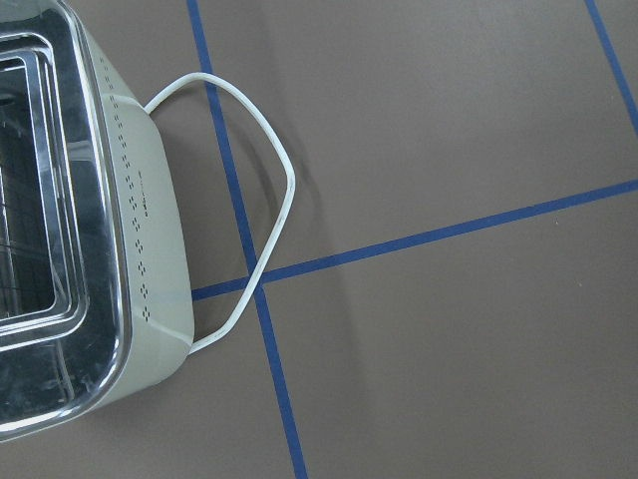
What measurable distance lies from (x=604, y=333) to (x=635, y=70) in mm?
270

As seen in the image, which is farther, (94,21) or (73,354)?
(94,21)

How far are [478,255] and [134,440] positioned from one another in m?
0.35

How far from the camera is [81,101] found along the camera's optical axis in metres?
0.25

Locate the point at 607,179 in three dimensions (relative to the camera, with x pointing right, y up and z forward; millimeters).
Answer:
(280, 61, 448)

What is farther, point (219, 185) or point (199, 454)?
point (219, 185)

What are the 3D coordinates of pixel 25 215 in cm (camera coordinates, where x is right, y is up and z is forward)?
(-19.0, 1.7, 29.9)

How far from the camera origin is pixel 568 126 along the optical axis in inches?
17.92

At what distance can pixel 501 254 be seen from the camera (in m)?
0.43

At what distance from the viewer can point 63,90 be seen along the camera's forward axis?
0.25 metres

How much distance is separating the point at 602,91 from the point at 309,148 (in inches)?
11.85

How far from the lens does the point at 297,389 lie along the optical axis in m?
0.41

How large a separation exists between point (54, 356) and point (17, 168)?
0.15m

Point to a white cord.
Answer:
[289, 188]

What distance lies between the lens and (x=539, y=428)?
16.04 inches

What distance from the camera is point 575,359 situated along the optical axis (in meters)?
0.42

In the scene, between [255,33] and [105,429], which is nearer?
[105,429]

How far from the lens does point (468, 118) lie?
1.484 ft
